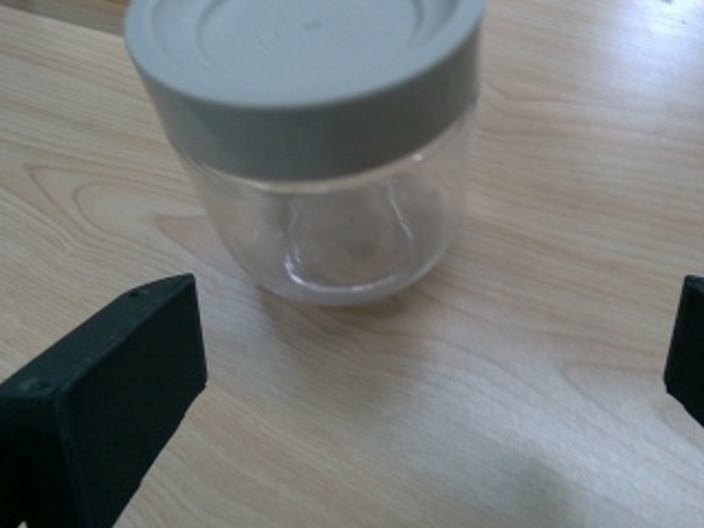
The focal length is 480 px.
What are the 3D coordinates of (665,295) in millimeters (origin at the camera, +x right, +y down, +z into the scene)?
(104, 11, 150)

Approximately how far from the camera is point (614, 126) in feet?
0.640

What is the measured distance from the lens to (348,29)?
0.359 ft

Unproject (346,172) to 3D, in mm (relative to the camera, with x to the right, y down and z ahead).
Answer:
(-1, -18, 97)

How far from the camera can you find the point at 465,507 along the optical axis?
123 millimetres

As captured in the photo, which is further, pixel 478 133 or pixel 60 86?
pixel 60 86

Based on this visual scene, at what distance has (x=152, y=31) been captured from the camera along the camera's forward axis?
10.4 cm

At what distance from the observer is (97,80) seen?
0.248m

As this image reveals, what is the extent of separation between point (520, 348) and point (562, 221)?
0.055m

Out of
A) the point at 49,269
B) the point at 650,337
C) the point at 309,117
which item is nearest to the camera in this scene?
the point at 309,117

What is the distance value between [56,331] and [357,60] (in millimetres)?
136

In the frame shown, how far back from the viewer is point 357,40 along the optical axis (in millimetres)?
107

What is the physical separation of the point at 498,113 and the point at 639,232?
7.9 centimetres

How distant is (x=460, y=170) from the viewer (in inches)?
7.42

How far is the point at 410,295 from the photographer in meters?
0.160

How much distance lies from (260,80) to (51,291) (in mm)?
125

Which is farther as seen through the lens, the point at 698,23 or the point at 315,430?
the point at 698,23

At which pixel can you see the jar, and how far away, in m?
(324, 166), 0.095 m
